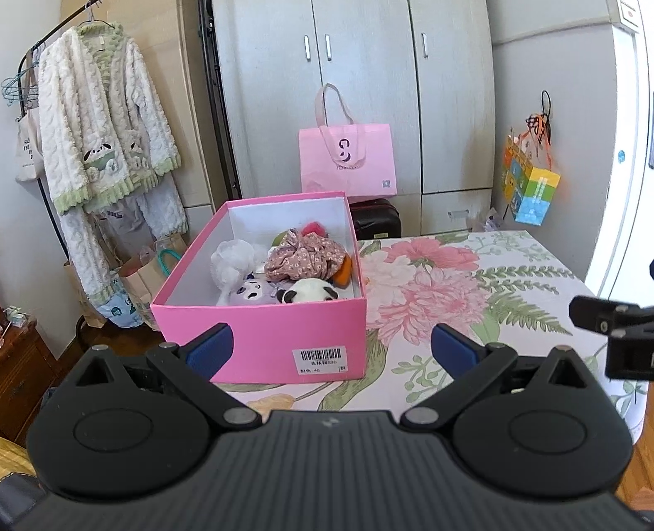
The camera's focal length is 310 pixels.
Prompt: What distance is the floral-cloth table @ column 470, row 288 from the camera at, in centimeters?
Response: 42.5 centimetres

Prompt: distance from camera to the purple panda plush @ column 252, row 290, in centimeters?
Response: 40.2 centimetres

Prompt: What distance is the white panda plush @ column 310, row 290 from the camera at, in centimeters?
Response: 33.5 centimetres

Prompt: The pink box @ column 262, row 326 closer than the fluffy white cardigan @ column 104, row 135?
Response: yes

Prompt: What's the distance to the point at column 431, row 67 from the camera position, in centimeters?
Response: 94.1 centimetres

